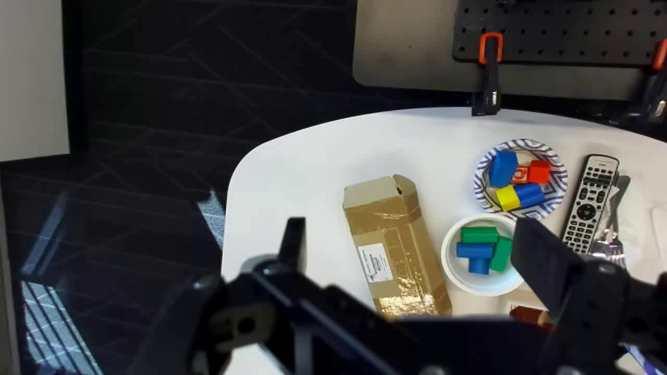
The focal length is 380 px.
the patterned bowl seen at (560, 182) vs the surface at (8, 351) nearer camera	The patterned bowl seen at (560, 182)
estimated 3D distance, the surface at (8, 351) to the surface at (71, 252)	0.8 metres
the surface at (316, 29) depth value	1.5 metres
